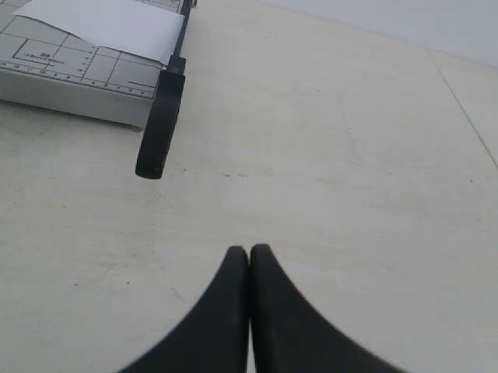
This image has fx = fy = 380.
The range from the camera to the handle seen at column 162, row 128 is 27 cm.
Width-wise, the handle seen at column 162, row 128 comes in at 2 cm.
